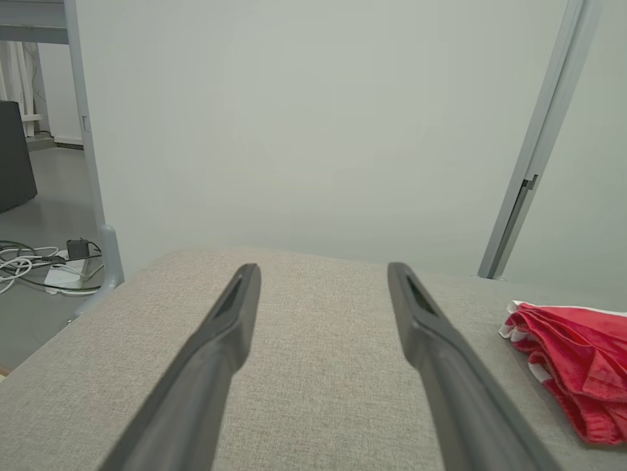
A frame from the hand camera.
Q1. Please determine how far apart the point at (472, 377) and the point at (314, 410) are. Use millimeters. Just the number.
A1. 209

Q2. How far apart, point to point, are the point at (165, 453) and the point at (6, 296)? Use millimeters. Just the number.
A2. 1257

Q3. Pick the farther one: the point at (6, 296) or the point at (10, 430).
A3. point at (6, 296)

Q4. For the log: distance between the point at (10, 430) and the point at (497, 366)? Use millimeters. Just the number.
A4. 396

Q5. Is the point at (472, 377) less than 40 mm away from where the picture was taken? Return a boolean.
A5. false

Q6. Which is closer to where the photo was taken from, the point at (165, 453) or the point at (497, 366)?
A6. point at (165, 453)

Q7. Tell me the distance between the camera and the point at (314, 410). Use millimeters. Just the number.
A7. 239

